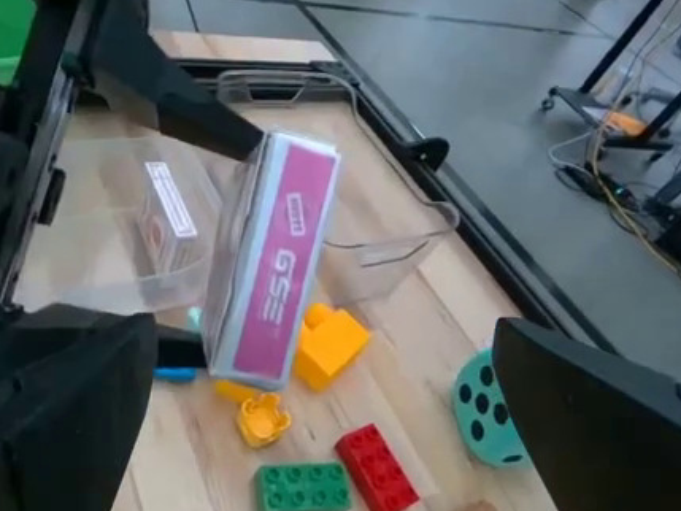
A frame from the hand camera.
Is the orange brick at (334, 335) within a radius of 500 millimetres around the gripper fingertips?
yes
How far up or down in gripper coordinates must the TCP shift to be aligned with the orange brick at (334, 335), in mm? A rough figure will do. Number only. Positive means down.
171
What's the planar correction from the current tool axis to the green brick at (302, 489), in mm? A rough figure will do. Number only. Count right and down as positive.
6, 230
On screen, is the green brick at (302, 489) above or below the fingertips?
below
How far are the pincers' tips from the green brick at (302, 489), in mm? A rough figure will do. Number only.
294
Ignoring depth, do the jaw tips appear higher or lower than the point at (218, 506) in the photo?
higher
